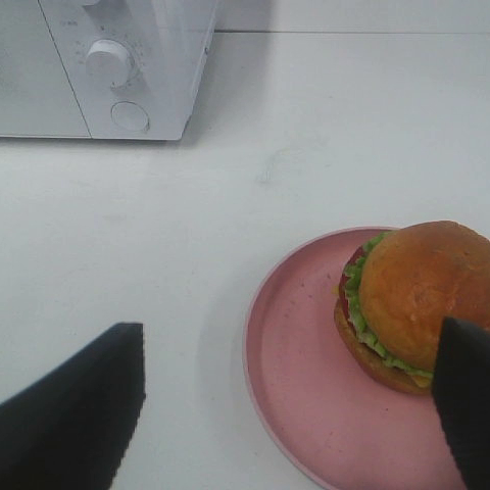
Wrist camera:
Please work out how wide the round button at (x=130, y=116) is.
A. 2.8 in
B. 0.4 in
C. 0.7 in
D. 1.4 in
D. 1.4 in
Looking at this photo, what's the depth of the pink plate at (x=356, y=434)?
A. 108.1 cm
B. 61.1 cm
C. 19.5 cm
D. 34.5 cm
D. 34.5 cm
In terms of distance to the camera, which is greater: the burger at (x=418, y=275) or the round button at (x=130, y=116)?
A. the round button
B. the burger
A. the round button
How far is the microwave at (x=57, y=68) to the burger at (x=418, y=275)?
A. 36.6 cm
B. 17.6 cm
A. 36.6 cm
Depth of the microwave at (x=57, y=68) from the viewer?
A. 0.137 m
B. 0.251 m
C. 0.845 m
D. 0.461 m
D. 0.461 m
